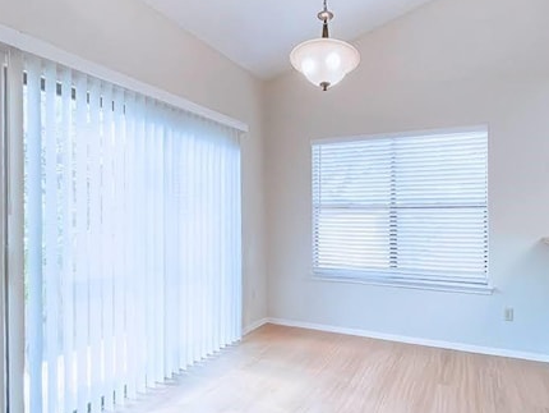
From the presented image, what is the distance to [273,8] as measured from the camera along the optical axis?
3539 mm

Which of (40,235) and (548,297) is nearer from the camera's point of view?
(40,235)

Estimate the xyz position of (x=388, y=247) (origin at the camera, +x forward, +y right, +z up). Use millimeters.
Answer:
(4066, 1210, -434)

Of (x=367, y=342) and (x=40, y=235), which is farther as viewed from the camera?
(x=367, y=342)

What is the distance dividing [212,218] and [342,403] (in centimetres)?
193

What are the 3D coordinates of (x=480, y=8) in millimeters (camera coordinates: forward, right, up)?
(3675, 1943, 1850)

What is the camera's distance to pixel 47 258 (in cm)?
236

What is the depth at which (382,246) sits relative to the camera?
4105mm

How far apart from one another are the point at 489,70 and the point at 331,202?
2.01 meters

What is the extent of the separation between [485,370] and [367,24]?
3.45 metres

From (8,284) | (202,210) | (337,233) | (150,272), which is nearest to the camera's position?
(8,284)

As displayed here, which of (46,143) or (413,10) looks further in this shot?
(413,10)

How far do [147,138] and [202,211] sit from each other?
2.64 ft

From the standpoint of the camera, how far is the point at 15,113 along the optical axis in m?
2.26

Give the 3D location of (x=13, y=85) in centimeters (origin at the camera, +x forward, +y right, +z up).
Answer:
(226, -131, 61)

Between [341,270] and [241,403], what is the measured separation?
6.55 ft

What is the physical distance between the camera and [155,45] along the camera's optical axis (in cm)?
325

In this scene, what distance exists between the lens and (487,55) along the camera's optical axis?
3.61 metres

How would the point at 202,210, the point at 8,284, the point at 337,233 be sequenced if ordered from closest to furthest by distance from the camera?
1. the point at 8,284
2. the point at 202,210
3. the point at 337,233

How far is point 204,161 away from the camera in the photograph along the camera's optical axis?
3638mm

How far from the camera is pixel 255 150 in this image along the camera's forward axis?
466 centimetres

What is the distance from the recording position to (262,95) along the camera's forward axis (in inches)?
188

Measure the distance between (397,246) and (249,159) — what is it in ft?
6.12
